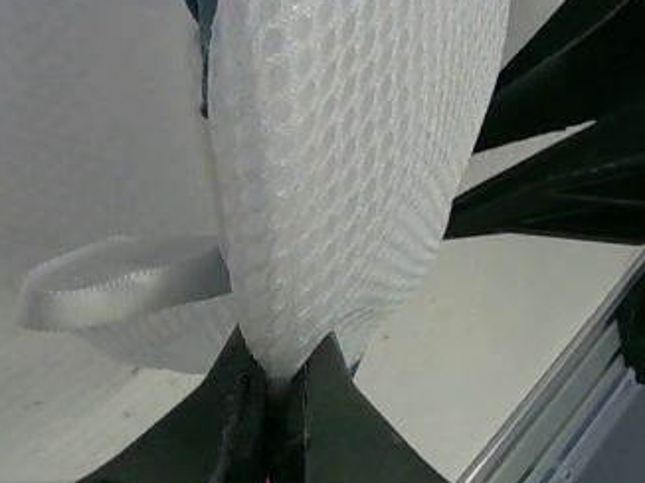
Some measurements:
If I'm looking through this camera, how far away is pixel (274, 171)?
A. 7.2 cm
B. 4.9 cm
C. 15.7 cm
D. 10.6 cm
Answer:
D.
What depth would a depth sensor at the camera report for pixel (281, 276)?
A. 3.1 cm
B. 11.4 cm
C. 5.9 cm
D. 21.8 cm
Answer:
B.
Please identify which of pixel (626, 466) and pixel (26, 466) is nearest the camera.
A. pixel (26, 466)
B. pixel (626, 466)
Answer:
A.
Which sits in front relative to the camera, pixel (117, 386) or pixel (8, 10)?
A. pixel (117, 386)
B. pixel (8, 10)
Answer:
B.
